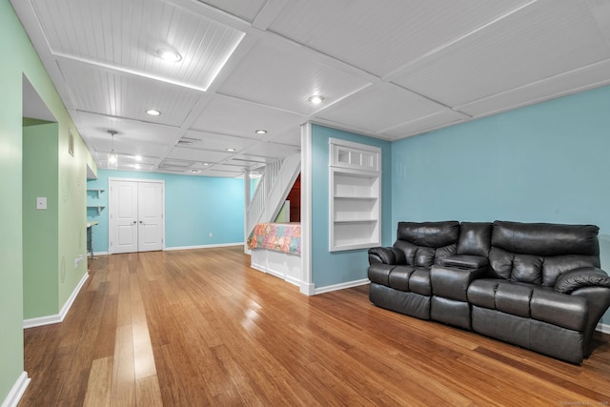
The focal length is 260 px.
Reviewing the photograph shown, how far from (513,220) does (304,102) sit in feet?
9.65

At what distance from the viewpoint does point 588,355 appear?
7.07ft

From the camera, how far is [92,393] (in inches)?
68.0

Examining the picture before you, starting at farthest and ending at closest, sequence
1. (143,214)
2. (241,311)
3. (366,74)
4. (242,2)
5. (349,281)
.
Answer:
1. (143,214)
2. (349,281)
3. (241,311)
4. (366,74)
5. (242,2)

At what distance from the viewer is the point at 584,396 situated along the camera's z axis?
1.67m

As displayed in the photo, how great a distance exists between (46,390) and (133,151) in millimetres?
4487

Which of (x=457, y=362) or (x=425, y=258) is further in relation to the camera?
(x=425, y=258)

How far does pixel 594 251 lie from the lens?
2453 mm

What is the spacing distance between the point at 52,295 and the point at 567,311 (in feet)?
15.8

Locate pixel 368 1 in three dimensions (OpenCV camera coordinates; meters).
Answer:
(0.38, -1.21, 1.57)

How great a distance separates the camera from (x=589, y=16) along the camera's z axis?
5.63 ft

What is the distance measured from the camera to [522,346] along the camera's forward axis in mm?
2271

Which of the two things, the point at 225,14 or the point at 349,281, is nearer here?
the point at 225,14

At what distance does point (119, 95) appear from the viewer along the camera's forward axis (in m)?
2.79

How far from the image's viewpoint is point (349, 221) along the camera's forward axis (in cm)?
418

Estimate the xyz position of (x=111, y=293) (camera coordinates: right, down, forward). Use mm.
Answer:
(-2839, 1312, 3855)

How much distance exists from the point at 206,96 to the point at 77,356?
2.62 meters

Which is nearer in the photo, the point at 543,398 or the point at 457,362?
the point at 543,398

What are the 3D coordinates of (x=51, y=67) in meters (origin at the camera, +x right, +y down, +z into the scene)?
(-2.16, -1.16, 2.25)

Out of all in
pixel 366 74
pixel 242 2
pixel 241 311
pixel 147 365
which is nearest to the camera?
pixel 242 2

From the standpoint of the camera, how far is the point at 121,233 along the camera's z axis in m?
7.57

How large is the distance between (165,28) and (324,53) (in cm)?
114

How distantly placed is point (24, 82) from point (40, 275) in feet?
6.54
